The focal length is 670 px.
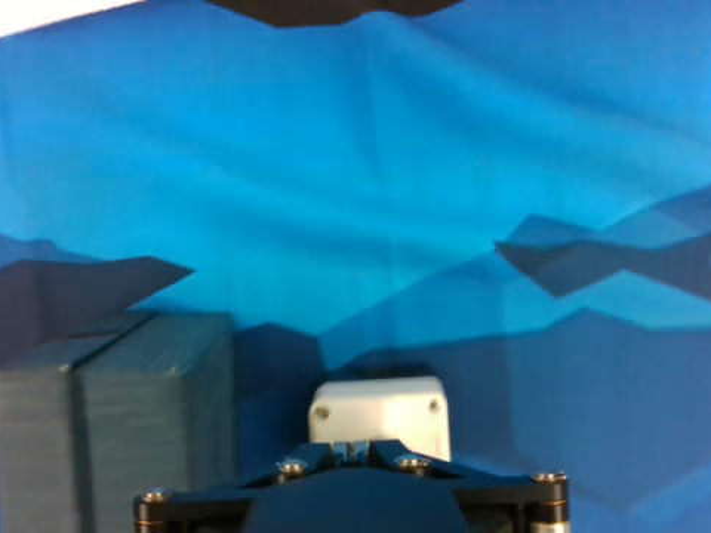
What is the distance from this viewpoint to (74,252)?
405 millimetres

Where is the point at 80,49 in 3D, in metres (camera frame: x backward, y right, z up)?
(-0.395, -0.160, 0.127)

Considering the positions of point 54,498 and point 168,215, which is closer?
point 54,498

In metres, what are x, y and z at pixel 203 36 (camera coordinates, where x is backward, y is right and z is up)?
(-0.391, -0.088, 0.133)

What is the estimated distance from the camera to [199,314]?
1.309ft

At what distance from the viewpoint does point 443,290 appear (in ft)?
1.309

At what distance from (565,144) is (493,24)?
0.080 metres

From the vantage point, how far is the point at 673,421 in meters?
0.402

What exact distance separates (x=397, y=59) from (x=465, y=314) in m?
0.154

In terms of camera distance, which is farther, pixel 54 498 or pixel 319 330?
pixel 319 330

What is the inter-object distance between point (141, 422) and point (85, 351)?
0.048 m

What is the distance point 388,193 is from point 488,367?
0.397ft

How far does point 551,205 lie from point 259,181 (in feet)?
0.564

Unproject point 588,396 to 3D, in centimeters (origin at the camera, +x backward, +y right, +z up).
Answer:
(-40.2, 14.0, -7.8)

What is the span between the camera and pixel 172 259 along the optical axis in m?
0.403

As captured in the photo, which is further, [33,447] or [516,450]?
[516,450]

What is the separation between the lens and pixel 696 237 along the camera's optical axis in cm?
39.1

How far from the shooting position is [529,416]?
40.5 centimetres

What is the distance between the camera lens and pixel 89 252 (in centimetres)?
40.5

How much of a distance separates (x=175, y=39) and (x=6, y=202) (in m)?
0.141

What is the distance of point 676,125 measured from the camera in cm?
38.6
